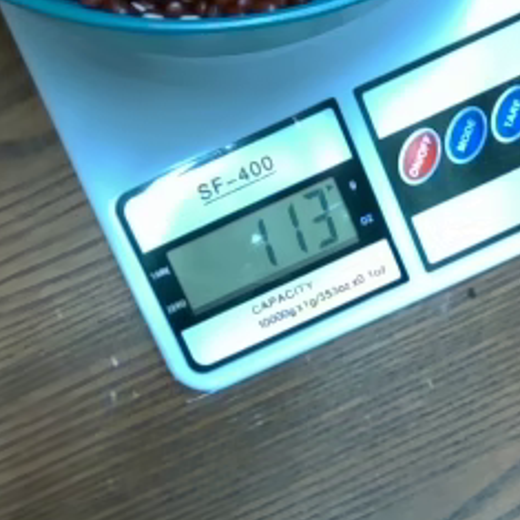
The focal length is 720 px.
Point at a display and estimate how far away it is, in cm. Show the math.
Location: (297, 231)
Edges: (180, 282), (348, 208)
Apparent span = √((348 − 180)² + (282 − 208)²) = 184 px
Physical span ≈ 5.2 cm
Depth = focal length × physical span ÷ apparent span = 720 × 5.2 ÷ 184 = 20.3 cm
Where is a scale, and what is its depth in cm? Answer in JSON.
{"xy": [321, 173], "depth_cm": 20.3}
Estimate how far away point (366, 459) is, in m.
0.226
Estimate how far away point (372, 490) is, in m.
0.227
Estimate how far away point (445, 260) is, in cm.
20.9
